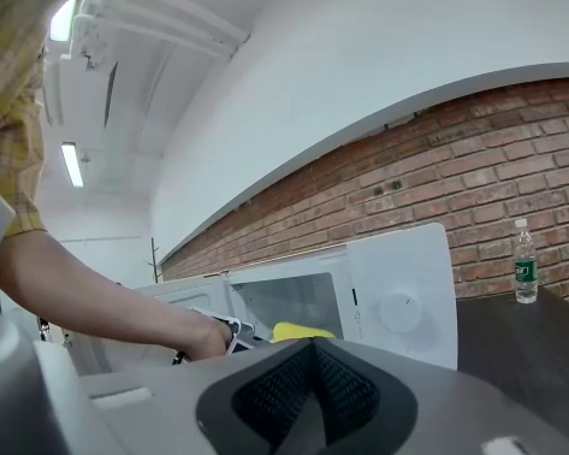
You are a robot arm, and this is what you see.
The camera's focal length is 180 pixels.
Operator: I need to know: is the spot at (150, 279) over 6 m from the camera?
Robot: No
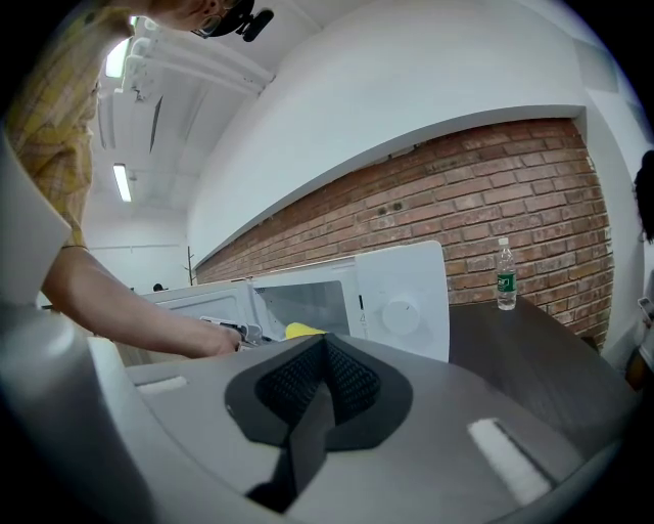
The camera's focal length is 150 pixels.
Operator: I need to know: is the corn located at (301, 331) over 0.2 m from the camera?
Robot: Yes
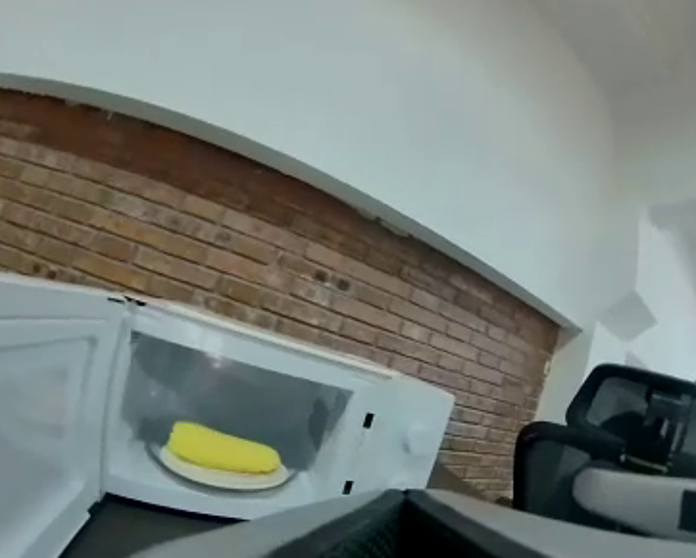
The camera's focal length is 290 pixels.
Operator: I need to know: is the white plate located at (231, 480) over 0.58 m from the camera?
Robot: No
